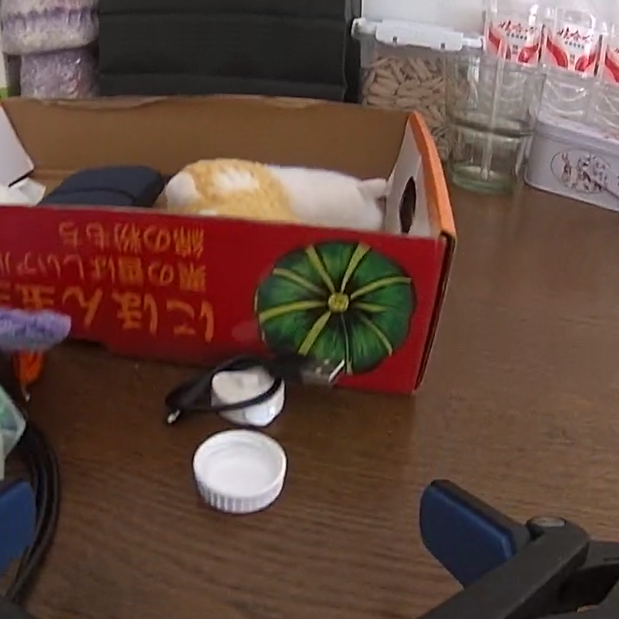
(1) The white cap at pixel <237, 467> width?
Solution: Just about 3.1 centimeters.
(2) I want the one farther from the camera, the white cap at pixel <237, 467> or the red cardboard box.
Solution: The red cardboard box lies farther out.
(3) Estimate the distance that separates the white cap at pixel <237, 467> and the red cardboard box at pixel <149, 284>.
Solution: They're about 8.2 centimeters apart.
